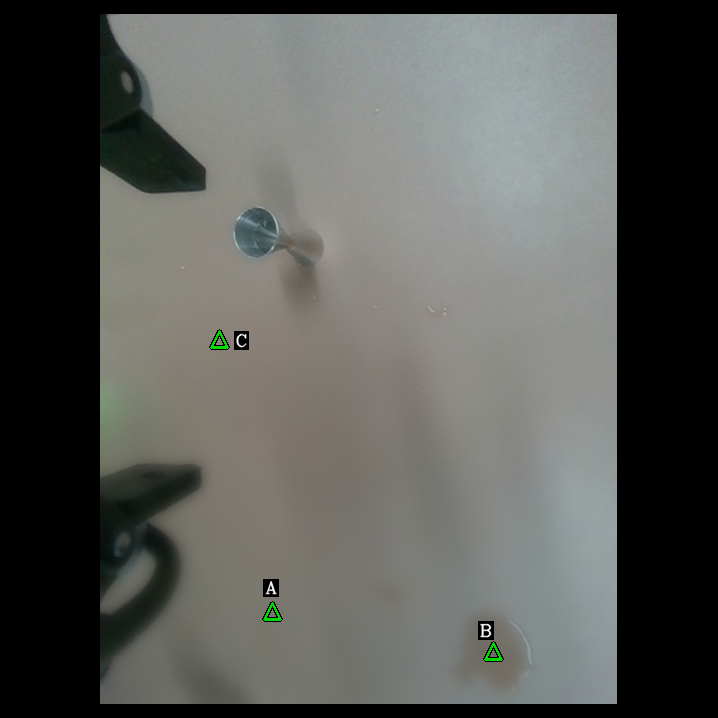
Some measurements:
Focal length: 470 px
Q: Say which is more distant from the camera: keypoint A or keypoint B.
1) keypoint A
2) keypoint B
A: 1
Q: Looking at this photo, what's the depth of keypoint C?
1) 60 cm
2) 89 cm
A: 1
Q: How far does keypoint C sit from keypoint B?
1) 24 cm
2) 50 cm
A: 2
